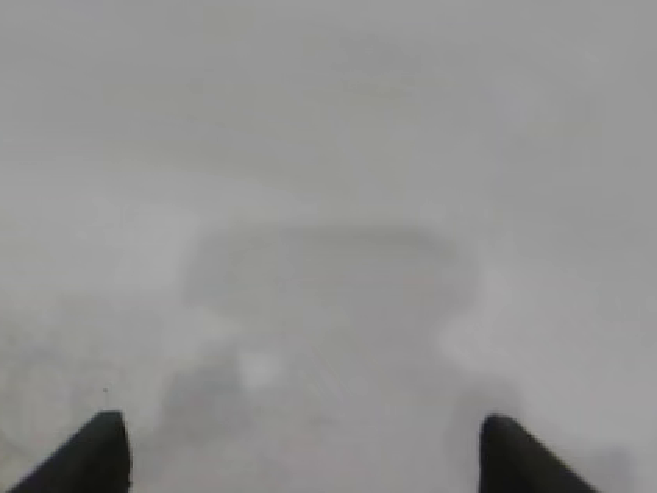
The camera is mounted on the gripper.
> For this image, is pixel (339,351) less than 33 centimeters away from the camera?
yes
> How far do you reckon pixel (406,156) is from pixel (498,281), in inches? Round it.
2 inches
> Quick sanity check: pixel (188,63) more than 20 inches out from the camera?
no
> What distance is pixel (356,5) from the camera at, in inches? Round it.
10 inches
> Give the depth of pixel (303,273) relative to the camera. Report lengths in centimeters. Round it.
23 centimeters
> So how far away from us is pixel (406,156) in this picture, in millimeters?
237 millimeters
